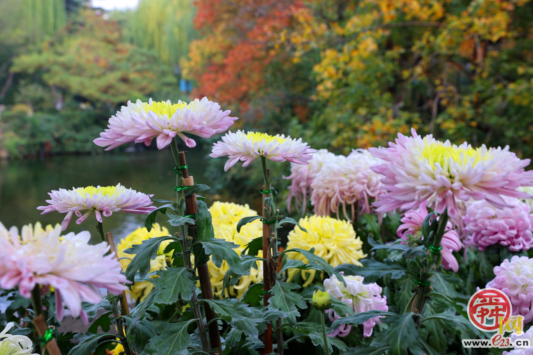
Question: How much does the pink chrysanthemum flower at pixel (164, 123) measure along its longest side?
Answer: About 5.4 inches.

Question: Edge to edge, how wide is the flower stem at pixel (187, 251)?
Answer: I'd estimate 0.3 inches.

Question: I want to know how far the yellow chrysanthemum flower at pixel (242, 238) is from the camera.
Answer: 26.1 inches, roughly.

